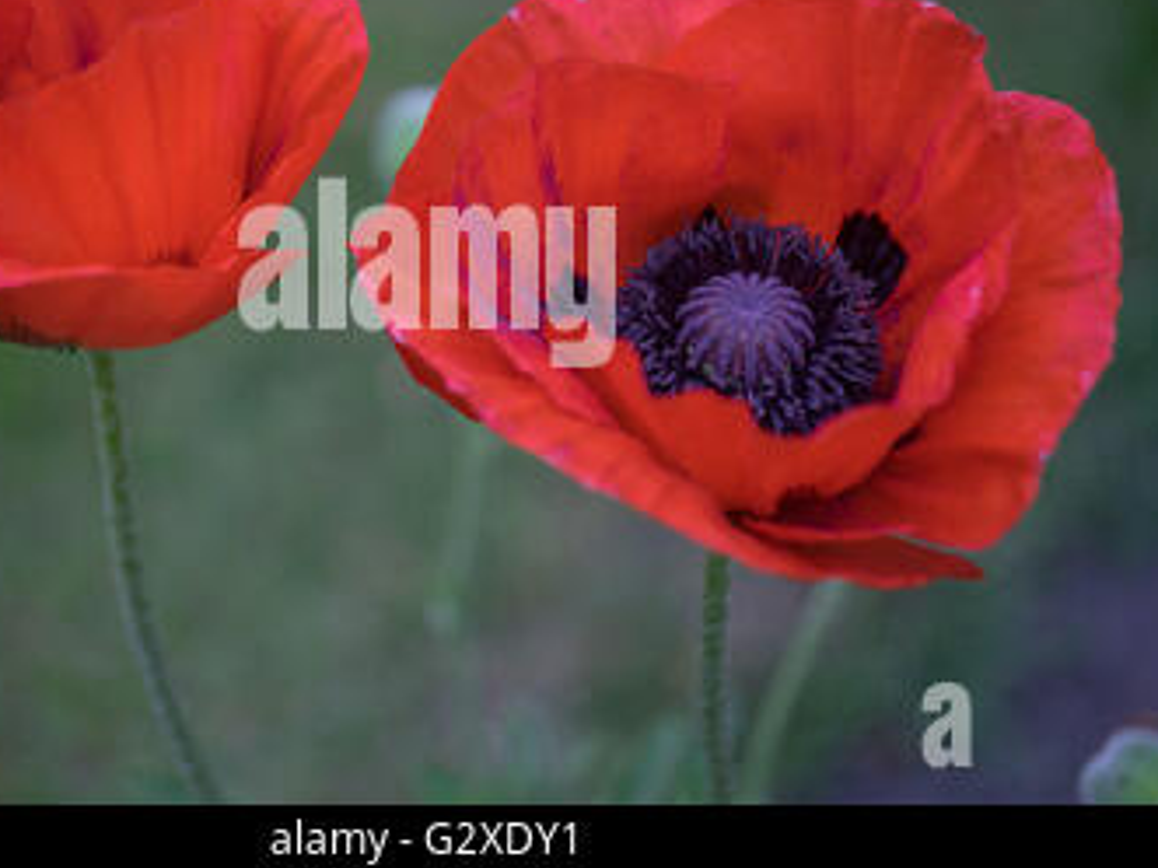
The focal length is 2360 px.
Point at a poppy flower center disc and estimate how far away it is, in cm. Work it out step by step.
Position in the image: (764, 316)
Edges: (620, 316), (872, 316)
Span in pixels = 872 - 620 = 252 px
True span ≈ 4.6 cm
Depth = focal length · true span / span in pixels = 2360 · 4.6 / 252 = 43.1 cm
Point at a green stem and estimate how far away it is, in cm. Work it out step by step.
Position in the image: (134, 579)
Edges: (85, 351), (201, 799)
Span in pixels = √((201 - 85)² + (799 - 351)²) = 463 px
True span ≈ 8.6 cm
Depth = focal length · true span / span in pixels = 2360 · 8.6 / 463 = 43.8 cm
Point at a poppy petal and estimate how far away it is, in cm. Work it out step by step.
Position in the image: (1016, 351)
Edges: (939, 540), (1093, 138)
Span in pixels = √((1093 - 939)² + (540 - 138)²) = 430 px
True span ≈ 7.0 cm
Depth = focal length · true span / span in pixels = 2360 · 7.0 / 430 = 38.4 cm
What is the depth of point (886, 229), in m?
0.430
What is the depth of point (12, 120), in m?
0.383
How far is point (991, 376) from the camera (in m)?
0.386
